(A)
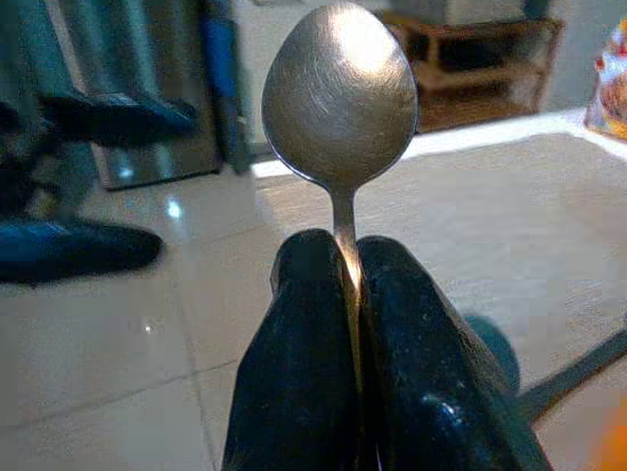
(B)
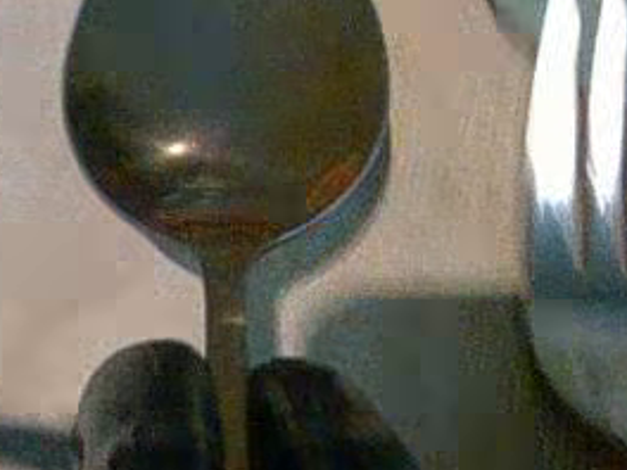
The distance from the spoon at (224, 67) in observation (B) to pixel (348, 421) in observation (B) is 6.8 centimeters.
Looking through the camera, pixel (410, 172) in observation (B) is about 14.9 centimeters away.
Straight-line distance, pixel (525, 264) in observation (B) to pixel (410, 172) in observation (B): 2.2 centimeters.
